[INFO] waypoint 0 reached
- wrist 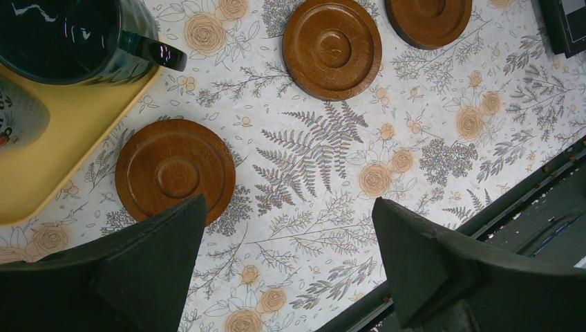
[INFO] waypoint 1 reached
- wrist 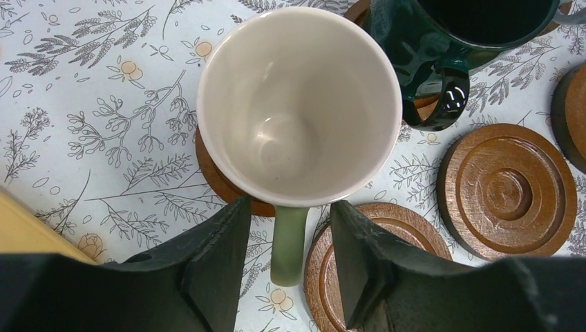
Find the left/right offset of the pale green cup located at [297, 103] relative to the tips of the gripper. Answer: 0.4 centimetres right
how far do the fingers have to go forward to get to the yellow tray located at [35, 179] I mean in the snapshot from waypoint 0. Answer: 7.9 centimetres
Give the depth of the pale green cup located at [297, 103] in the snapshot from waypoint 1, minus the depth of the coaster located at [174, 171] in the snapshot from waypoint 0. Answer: -11.1 centimetres
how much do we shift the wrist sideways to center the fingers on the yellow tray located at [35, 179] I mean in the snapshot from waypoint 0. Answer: 22.9 centimetres left
